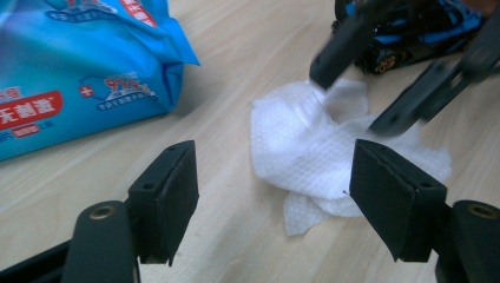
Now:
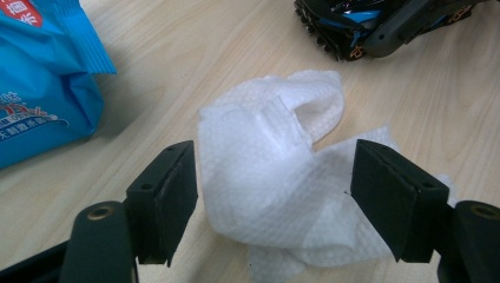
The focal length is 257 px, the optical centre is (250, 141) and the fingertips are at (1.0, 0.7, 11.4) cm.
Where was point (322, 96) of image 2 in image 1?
[351, 97]
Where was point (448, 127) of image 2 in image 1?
[456, 134]
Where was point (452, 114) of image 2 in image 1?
[460, 125]
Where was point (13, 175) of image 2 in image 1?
[112, 135]
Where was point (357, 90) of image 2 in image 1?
[380, 97]
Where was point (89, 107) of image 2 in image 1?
[174, 90]
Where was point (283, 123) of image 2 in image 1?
[316, 113]
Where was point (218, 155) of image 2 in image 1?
[265, 132]
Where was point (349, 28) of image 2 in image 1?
[376, 47]
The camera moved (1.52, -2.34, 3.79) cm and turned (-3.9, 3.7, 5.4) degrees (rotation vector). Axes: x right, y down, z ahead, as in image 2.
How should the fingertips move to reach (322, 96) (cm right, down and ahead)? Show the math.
Same point in image 1: (351, 97)
Lens distortion: small
Without the rotation = (351, 97) rotated by (3.9, -3.7, -5.4) degrees = (328, 71)
Disparity in y = 71 - 96 = -25 px
Pixels from centre = 71 - 141 = -70 px
Depth = (focal length · move down - pixels from centre · move ahead) / disparity = (257 · (-2.34) - (-70) · 3.79) / (-25) = (-601.38 - (-265.3)) / (-25) = -336.08 / (-25) = 13.4 cm
Right of the camera = (x - centre x) · depth / focal length = (322 - 250) · 13.4 / 257 = 3.8 cm
Down from the camera = (y - centre y) · depth / focal length = (96 - 141) · 13.4 / 257 = -2.3 cm
Offset = (right, down, depth) - fingertips = (3.8, -2.3, 13.4) - (1.0, 0.7, 11.4) = (2.8, -3.0, 2.0) cm
Between the fingers? no
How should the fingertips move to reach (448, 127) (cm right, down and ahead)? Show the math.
Same point in image 1: (456, 134)
Lens distortion: small
Without the rotation = (456, 134) rotated by (3.9, -3.7, -5.4) degrees = (429, 99)
Disparity in y = 99 - 127 = -28 px
Pixels from centre = 99 - 141 = -42 px
Depth = (focal length · move down - pixels from centre · move ahead) / disparity = (257 · (-2.34) - (-42) · 3.79) / (-28) = (-601.38 - (-159.18)) / (-28) = -442.2 / (-28) = 15.8 cm
Right of the camera ≈ 12.4 cm
Down from the camera ≈ -0.9 cm
Offset = (right, down, depth) - fingertips = (12.4, -0.9, 15.8) - (1.0, 0.7, 11.4) = (11.4, -1.6, 4.4) cm
Between the fingers? no
